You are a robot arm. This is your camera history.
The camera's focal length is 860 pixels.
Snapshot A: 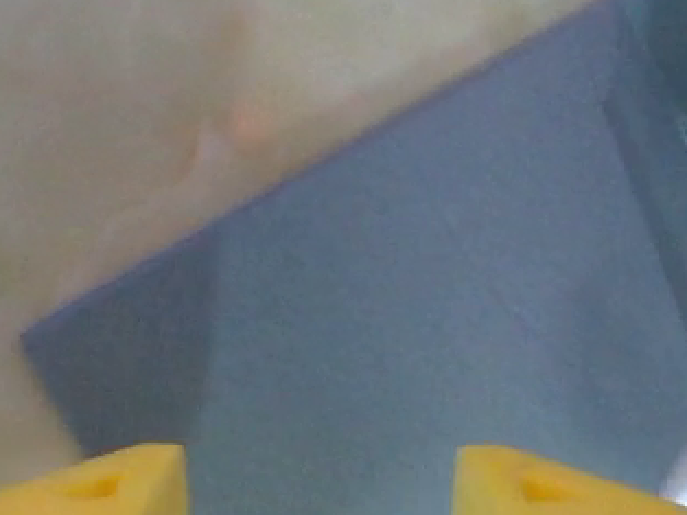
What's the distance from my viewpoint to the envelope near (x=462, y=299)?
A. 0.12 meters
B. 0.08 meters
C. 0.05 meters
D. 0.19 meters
A.
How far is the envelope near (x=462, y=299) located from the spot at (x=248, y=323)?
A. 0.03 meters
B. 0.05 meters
A.
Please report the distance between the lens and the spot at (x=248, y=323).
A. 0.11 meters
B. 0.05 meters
A.
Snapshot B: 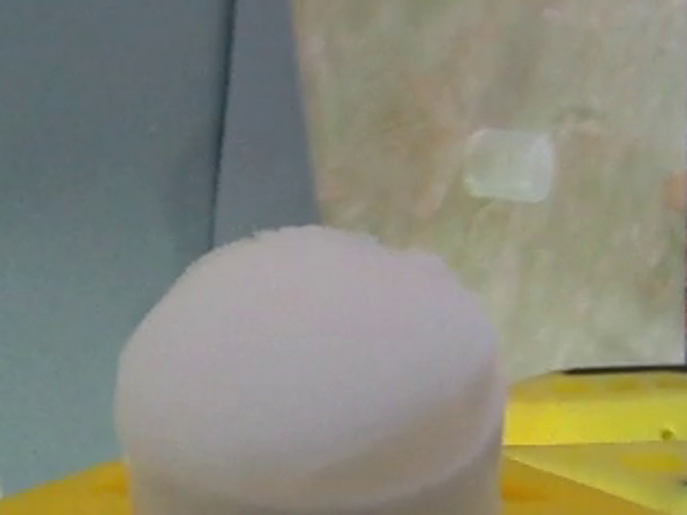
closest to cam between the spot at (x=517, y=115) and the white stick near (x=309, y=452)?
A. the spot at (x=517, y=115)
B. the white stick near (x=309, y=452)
B.
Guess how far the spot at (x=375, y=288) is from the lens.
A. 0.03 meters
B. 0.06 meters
B.
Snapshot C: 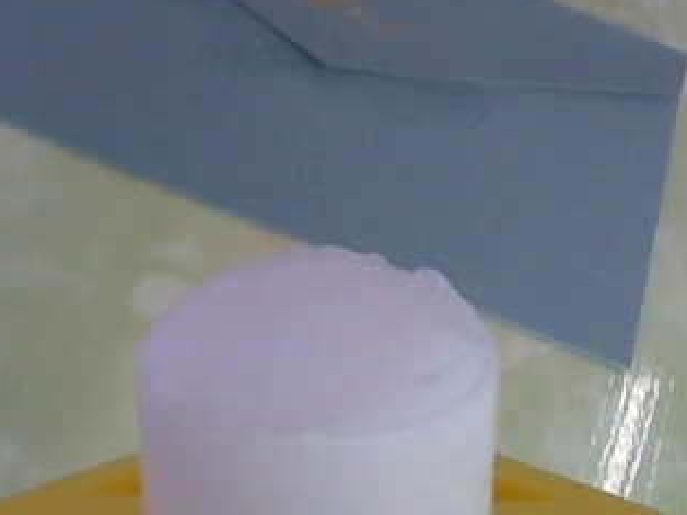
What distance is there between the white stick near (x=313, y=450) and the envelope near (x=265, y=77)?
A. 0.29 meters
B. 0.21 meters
B.
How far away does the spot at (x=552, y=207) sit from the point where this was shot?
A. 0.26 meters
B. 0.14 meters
A.
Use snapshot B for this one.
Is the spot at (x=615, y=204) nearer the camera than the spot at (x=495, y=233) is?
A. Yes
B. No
B.
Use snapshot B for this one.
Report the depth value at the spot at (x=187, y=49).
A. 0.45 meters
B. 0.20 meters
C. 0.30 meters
B.
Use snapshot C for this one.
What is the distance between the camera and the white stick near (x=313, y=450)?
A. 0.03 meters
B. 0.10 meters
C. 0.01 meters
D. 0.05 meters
D.
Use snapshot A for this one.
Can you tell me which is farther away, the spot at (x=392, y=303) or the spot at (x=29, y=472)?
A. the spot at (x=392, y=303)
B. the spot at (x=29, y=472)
A.
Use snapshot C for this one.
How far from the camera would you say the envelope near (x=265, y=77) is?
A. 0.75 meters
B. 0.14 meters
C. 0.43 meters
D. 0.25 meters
D.
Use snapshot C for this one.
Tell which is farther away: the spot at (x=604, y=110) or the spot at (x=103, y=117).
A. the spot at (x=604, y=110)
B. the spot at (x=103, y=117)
A.
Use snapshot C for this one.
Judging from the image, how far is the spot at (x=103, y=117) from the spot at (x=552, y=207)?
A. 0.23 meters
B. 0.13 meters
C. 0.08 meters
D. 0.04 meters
B.
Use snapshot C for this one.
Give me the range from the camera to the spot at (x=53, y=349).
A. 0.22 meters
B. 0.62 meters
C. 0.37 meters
A.
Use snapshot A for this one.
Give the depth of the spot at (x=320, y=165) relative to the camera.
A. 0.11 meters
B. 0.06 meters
A.
